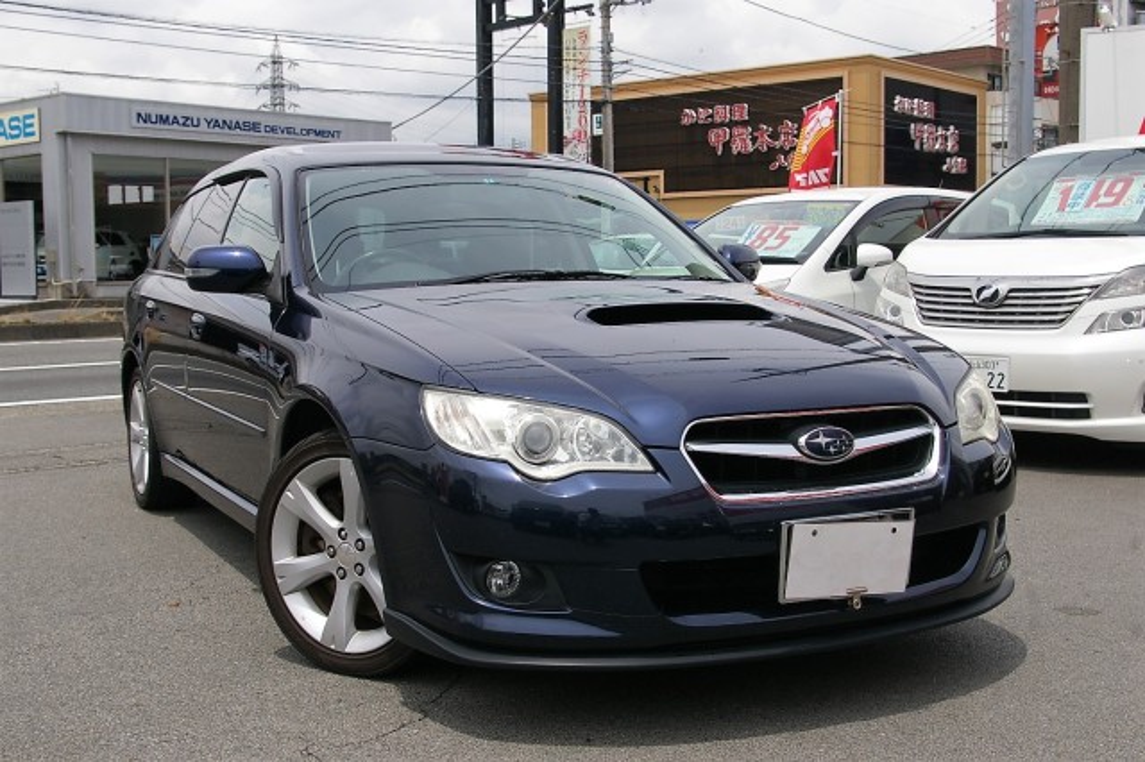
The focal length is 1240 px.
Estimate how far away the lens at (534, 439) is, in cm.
250.0
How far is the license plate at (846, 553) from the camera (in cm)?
255.1
